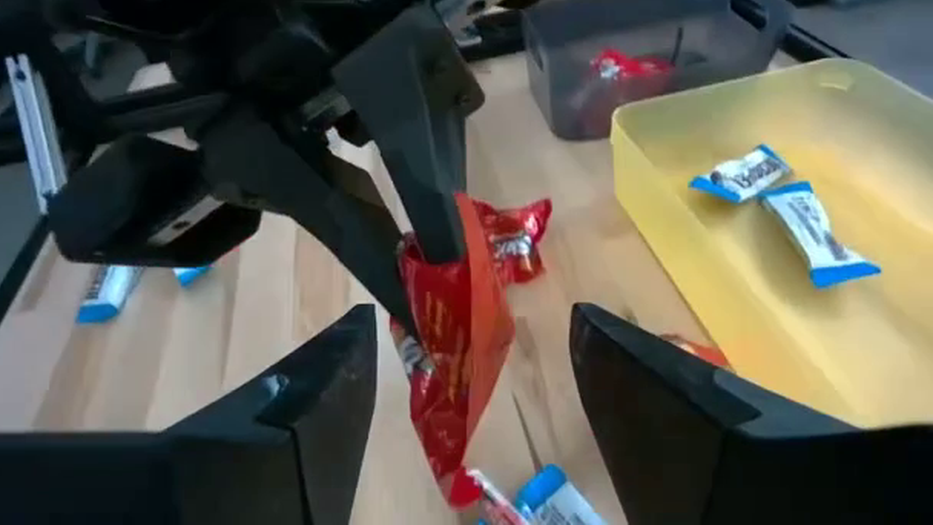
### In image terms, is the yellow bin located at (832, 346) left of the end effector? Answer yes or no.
no

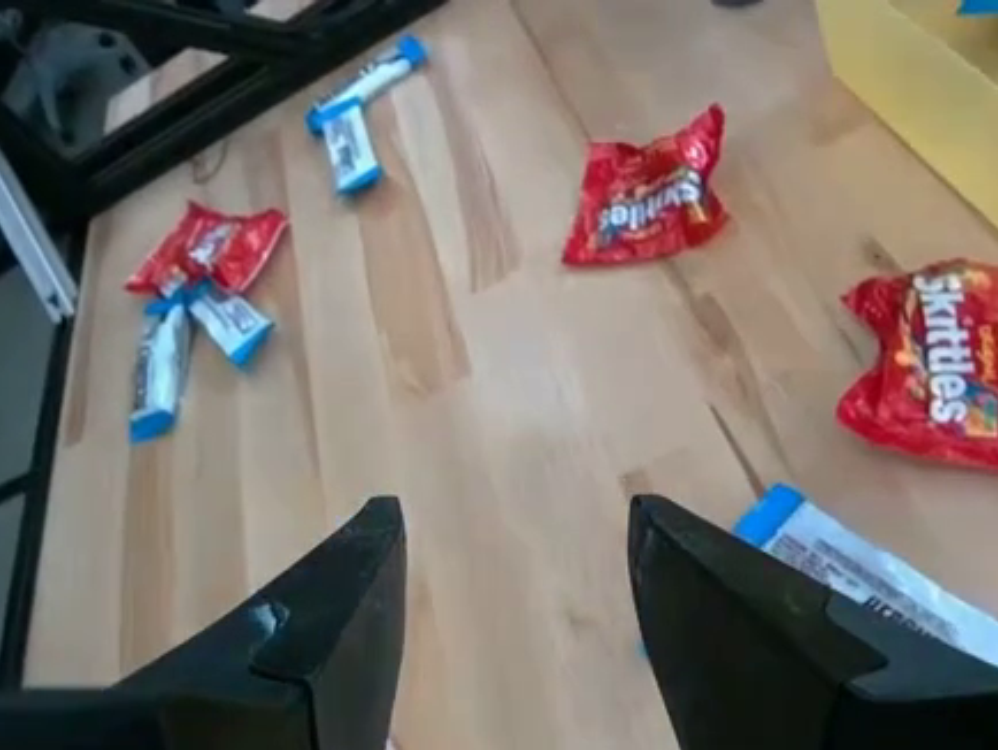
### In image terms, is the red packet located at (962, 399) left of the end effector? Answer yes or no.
no

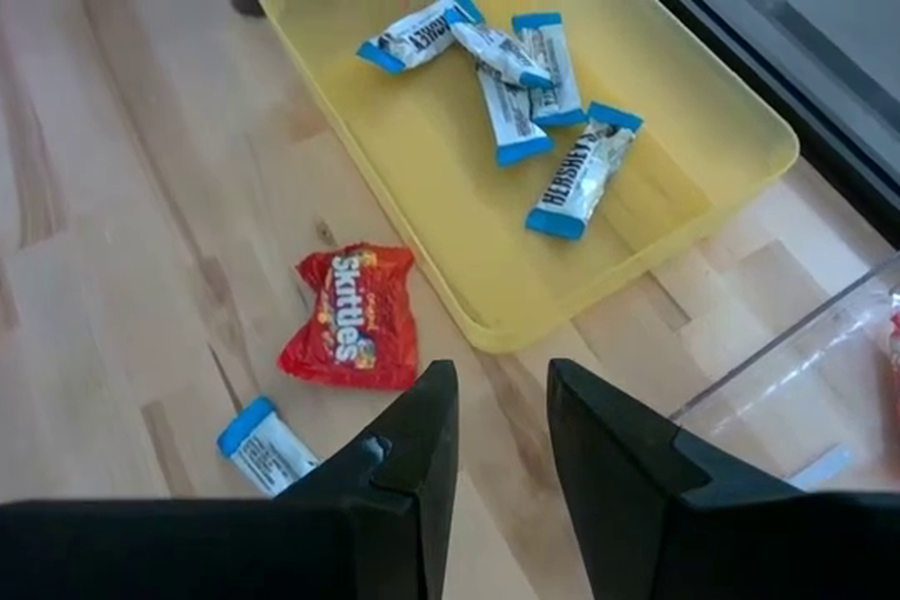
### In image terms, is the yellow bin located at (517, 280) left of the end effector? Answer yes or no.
no

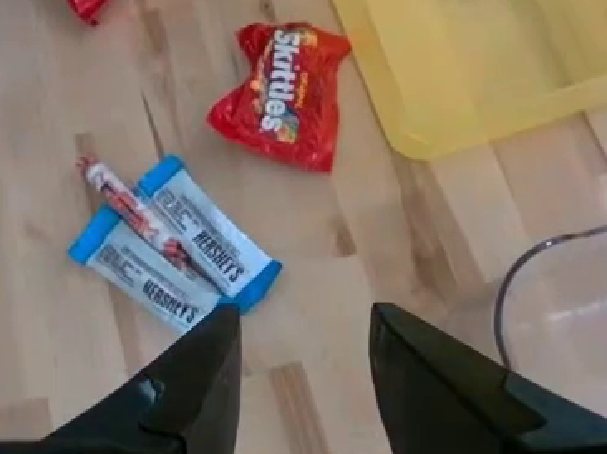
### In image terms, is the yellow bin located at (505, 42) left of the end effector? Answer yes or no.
no

